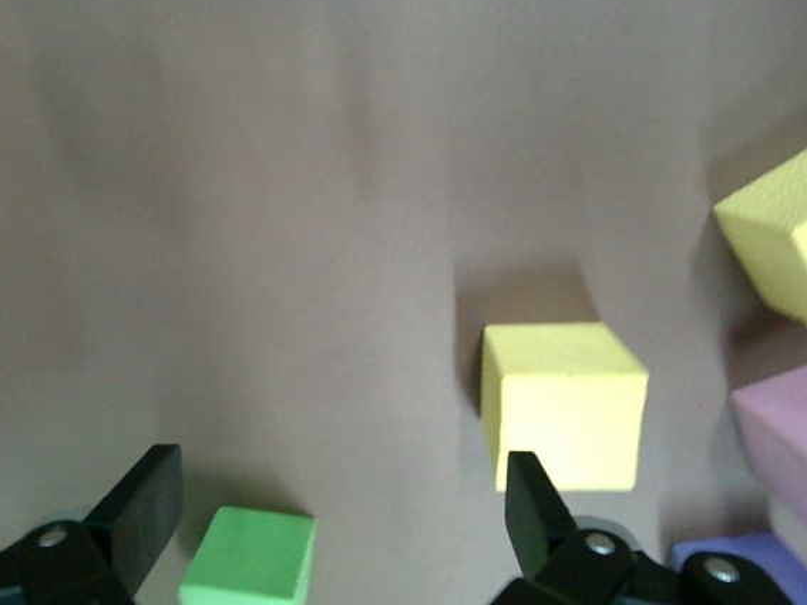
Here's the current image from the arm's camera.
Q1. From the camera's view, the purple block at 782,412 is on which side of the green block at 254,555: left or right?
A1. right

Q2. If the green block at 254,555 should be pushed away from the yellow block at 564,390, do the fingers go on its right or left side in the camera image?
A2. right

Q3. Which side of the yellow block at 564,390, right or left from the camera's view, is nearer to the purple block at 782,412 for a hand to reach in?
A3. right

